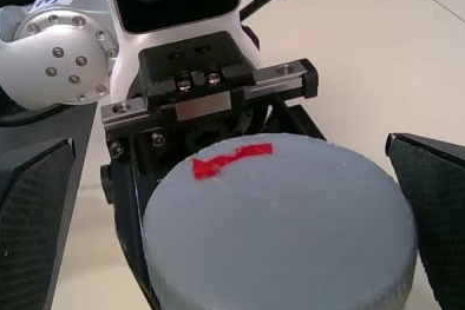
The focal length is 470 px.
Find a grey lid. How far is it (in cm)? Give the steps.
Location: (281, 258)
Edges: (144, 248), (414, 248)
Apparent size = 414 - 144 = 270 px
Real size ~ 4.4 cm
Distance = focal length * real size / apparent size = 470 * 4.4 / 270 = 7.7 cm
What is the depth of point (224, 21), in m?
0.169
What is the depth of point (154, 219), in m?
0.083
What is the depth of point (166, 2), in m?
0.152
